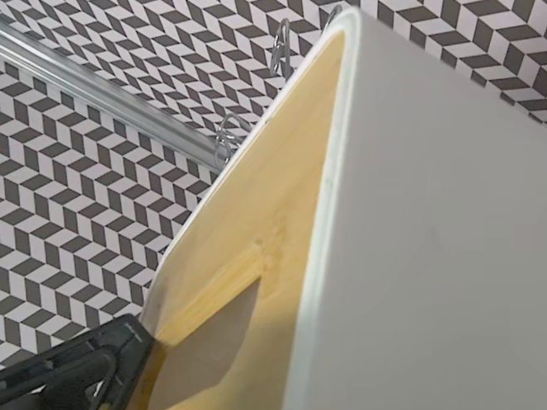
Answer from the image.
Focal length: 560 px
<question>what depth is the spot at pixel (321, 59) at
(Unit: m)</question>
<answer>0.116m</answer>
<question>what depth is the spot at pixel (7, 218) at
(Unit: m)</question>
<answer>0.721m</answer>
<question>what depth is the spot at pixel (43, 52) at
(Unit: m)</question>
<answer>0.775m</answer>
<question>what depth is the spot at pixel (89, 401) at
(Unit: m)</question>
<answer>0.230m</answer>
